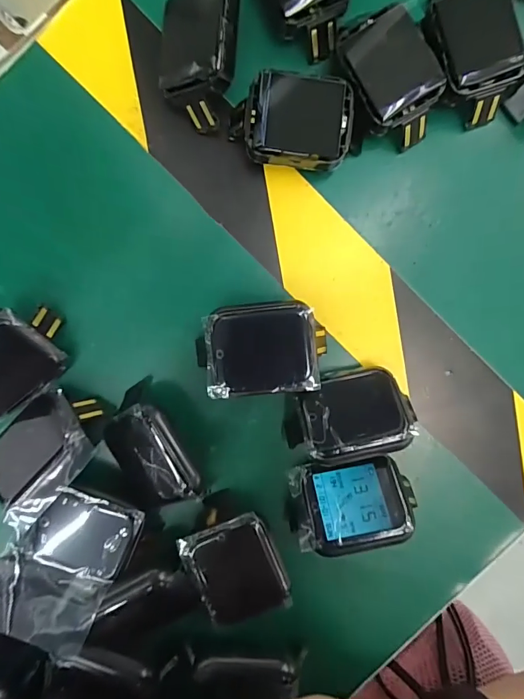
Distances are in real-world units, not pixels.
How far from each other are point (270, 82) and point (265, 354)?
0.103m

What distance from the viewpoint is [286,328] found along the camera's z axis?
16.3 cm

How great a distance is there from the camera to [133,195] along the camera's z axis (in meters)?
0.171

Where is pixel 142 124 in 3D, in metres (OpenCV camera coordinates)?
(-0.050, -0.093, 0.169)

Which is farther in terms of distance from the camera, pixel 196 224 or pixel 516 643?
pixel 516 643

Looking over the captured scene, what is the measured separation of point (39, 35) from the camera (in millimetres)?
164

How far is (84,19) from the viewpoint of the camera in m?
0.165

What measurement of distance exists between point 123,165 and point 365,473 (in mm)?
164

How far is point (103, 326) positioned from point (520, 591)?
1248 millimetres

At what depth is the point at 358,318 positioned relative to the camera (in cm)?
17.7

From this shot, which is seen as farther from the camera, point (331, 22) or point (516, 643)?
point (516, 643)

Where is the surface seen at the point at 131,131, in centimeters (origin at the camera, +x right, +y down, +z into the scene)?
(-5.4, -9.0, 16.8)

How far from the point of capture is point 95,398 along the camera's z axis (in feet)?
0.572

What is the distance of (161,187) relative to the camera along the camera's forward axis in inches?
6.70

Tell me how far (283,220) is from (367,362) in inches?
2.80

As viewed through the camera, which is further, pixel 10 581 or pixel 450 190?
pixel 450 190

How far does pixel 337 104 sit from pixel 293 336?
0.296 ft

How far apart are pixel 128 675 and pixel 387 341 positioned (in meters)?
0.171

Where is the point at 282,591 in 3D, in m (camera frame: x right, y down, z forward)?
(0.009, 0.100, 0.168)

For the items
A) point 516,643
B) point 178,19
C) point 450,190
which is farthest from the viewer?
point 516,643

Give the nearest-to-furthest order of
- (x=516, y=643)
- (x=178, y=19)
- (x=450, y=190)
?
1. (x=178, y=19)
2. (x=450, y=190)
3. (x=516, y=643)

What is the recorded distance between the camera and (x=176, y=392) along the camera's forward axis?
17.9 centimetres

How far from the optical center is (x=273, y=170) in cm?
17.2
